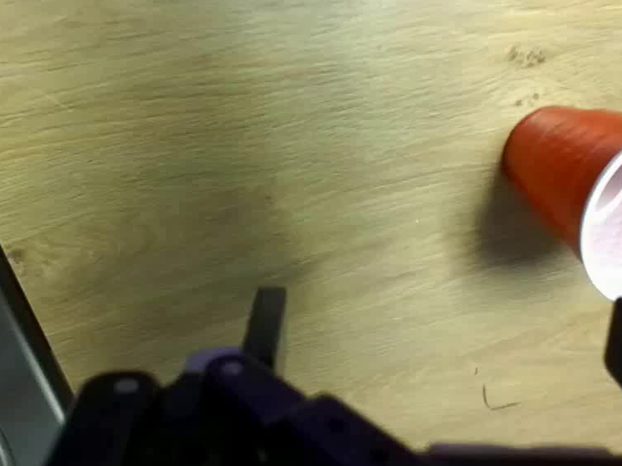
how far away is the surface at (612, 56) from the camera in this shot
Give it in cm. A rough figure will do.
38

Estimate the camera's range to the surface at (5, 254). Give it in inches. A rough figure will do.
14

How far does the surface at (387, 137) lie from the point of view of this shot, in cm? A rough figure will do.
38

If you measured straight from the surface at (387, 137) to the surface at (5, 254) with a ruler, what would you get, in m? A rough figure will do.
0.24

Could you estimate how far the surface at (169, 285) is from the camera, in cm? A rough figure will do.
39

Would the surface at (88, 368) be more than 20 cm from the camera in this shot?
Yes

